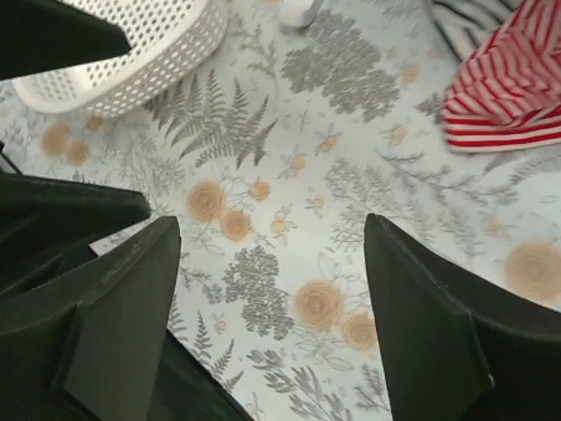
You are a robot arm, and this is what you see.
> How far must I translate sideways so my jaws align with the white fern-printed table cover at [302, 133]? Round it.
Estimate: 1 inch to the right.
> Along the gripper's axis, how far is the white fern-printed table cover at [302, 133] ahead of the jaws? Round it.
Approx. 9 inches.
